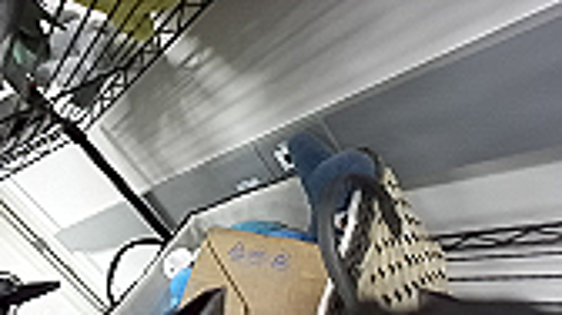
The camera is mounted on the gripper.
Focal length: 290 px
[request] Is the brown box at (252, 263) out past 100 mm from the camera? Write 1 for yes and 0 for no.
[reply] 1
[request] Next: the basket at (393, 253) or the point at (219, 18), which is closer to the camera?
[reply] basket at (393, 253)
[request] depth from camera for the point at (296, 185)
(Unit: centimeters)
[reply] 40.9
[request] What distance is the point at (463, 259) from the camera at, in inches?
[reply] 17.3
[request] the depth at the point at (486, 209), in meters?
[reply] 0.387
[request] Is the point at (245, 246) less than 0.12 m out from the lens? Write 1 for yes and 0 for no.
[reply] 0
